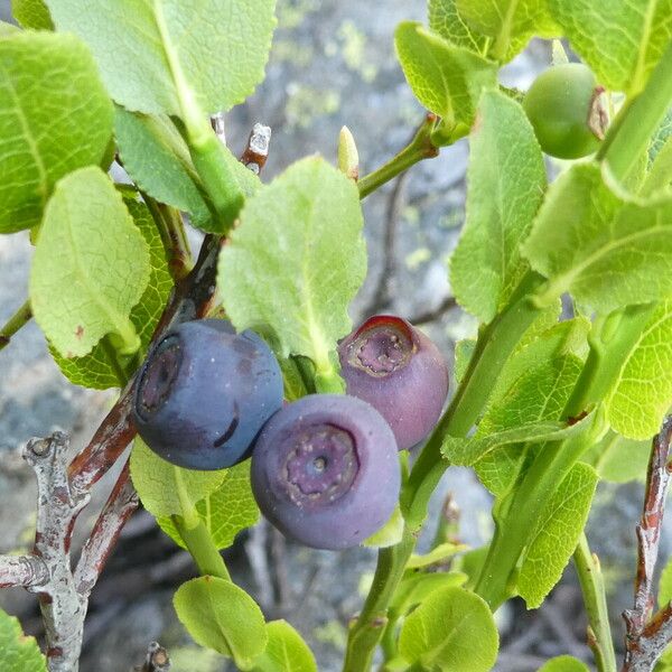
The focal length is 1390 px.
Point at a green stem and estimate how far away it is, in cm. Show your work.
Position in the image: (437, 465)
Edges: (346, 670), (531, 273)
Span in the image = sqrt((531 - 346)**2 + (670 - 273)**2) = 438 px
True span ~ 2.6 cm
Distance from the camera = focal length * true span / span in the image = 1390 * 2.6 / 438 = 8.3 cm
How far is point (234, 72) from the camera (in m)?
0.07
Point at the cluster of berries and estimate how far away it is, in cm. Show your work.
Position in the image: (299, 437)
Edges: (136, 399), (420, 439)
Span in the image = sqrt((420 - 136)**2 + (439 - 399)**2) = 287 px
True span ~ 1.5 cm
Distance from the camera = focal length * true span / span in the image = 1390 * 1.5 / 287 = 7.3 cm
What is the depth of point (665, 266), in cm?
6.7
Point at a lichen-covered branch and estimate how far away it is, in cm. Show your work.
Position in the image: (57, 549)
Edges: (50, 437), (66, 670)
Span in the image = sqrt((66 - 50)**2 + (670 - 437)**2) = 234 px
True span ~ 1.3 cm
Distance from the camera = focal length * true span / span in the image = 1390 * 1.3 / 234 = 7.7 cm
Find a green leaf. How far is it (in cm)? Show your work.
Position in the image: (497, 207)
Edges: (482, 319), (511, 100)
Span in the image = sqrt((511 - 482)**2 + (319 - 100)**2) = 221 px
True span ~ 1.1 cm
Distance from the camera = focal length * true span / span in the image = 1390 * 1.1 / 221 = 6.9 cm
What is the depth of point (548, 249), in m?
0.07
